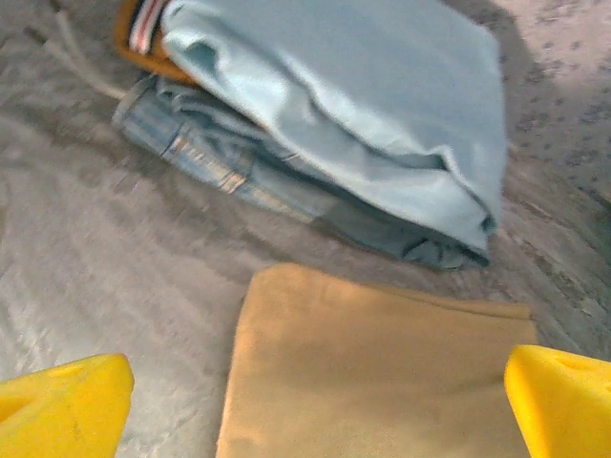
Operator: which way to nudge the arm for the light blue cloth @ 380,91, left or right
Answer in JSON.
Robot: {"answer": "right"}
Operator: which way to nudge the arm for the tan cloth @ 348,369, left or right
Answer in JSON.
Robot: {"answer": "right"}
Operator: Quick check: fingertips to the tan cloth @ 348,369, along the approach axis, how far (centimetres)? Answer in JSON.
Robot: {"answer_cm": 14.1}
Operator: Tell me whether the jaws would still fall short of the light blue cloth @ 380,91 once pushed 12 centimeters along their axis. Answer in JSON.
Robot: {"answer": true}
